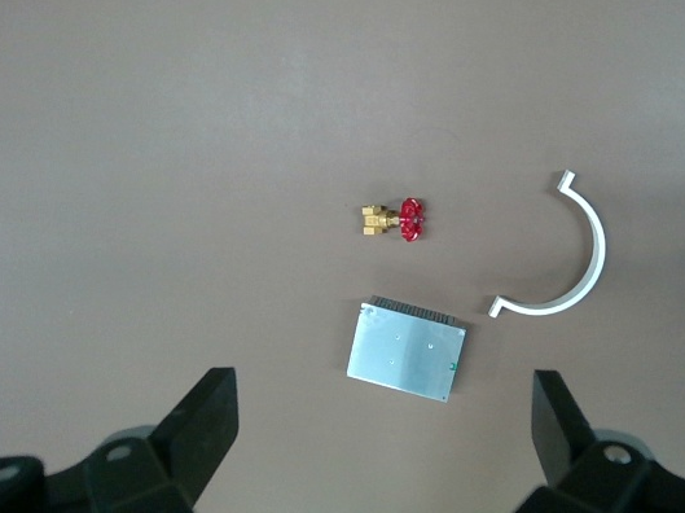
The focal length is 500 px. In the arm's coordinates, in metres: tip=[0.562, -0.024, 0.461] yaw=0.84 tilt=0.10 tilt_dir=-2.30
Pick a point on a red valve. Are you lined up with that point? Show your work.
Red valve: pixel (413, 218)
Where the gripper would land: (444, 224)
Error right in the picture ≈ -0.033 m
Error up in the picture ≈ 0.012 m
Picture right, in the arm's axes = (cos(yaw), sin(yaw)) = (cos(0.84), sin(0.84)) = (0.667, 0.745)
Picture up, in the arm's axes = (-sin(yaw), cos(yaw)) = (-0.745, 0.667)
Move = error right * picture right + error up * picture up = -0.033 * (0.667, 0.745) + 0.012 * (-0.745, 0.667) = (-0.031, -0.017) m
New position = tip + move = (0.562, -0.024) + (-0.031, -0.017) = (0.531, -0.041) m
Length of the move = sqrt((-0.031)^2 + (-0.017)^2) = 0.035 m
Lined up (within 0.02 m)? 0.035 >= 0.02, so no
